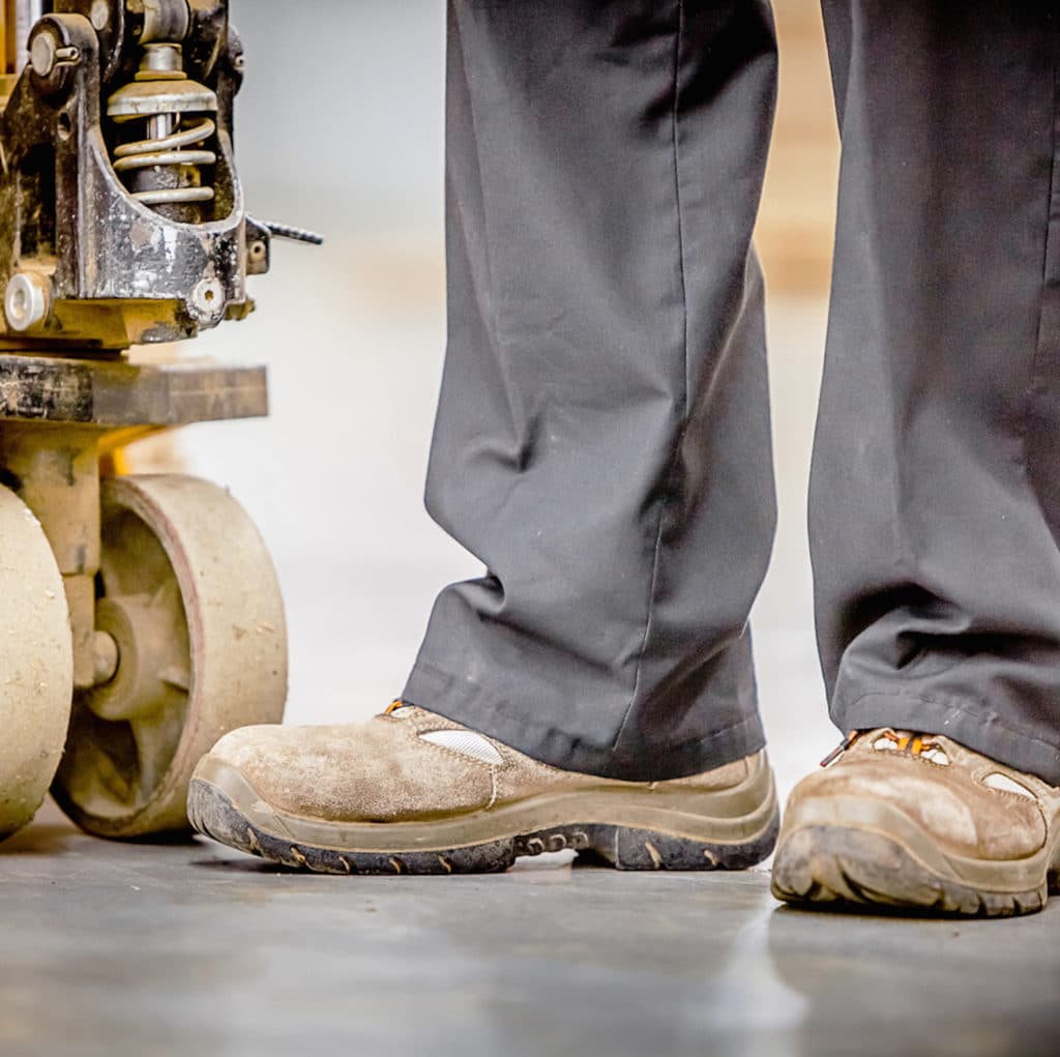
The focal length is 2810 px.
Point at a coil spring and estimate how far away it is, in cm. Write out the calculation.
Location: (170, 159)
Edges: (116, 171), (212, 150)
Size in the image = √((212 − 116)² + (171 − 150)²) = 98 px
Real size ≈ 5.2 cm
Distance = focal length × real size ÷ size in the image = 2810 × 5.2 ÷ 98 = 149.1 cm
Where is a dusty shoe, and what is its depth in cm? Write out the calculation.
Location: (464, 803)
Edges: (192, 787), (777, 825)
Size in the image = √((777 − 192)² + (825 − 787)²) = 586 px
Real size ≈ 29.9 cm
Distance = focal length × real size ÷ size in the image = 2810 × 29.9 ÷ 586 = 143.4 cm
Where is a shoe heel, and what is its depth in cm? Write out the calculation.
Location: (677, 849)
Edges: (590, 847), (770, 851)
Size in the image = √((770 − 590)² + (851 − 847)²) = 180 px
Real size ≈ 9.4 cm
Distance = focal length × real size ÷ size in the image = 2810 × 9.4 ÷ 180 = 146.7 cm
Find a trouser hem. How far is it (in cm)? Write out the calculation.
Location: (573, 747)
Edges: (402, 697), (758, 751)
Size in the image = √((758 − 402)² + (751 − 697)²) = 360 px
Real size ≈ 18.7 cm
Distance = focal length × real size ÷ size in the image = 2810 × 18.7 ÷ 360 = 146.0 cm
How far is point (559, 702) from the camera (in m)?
1.445
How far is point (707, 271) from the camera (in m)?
1.416
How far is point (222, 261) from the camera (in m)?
1.496
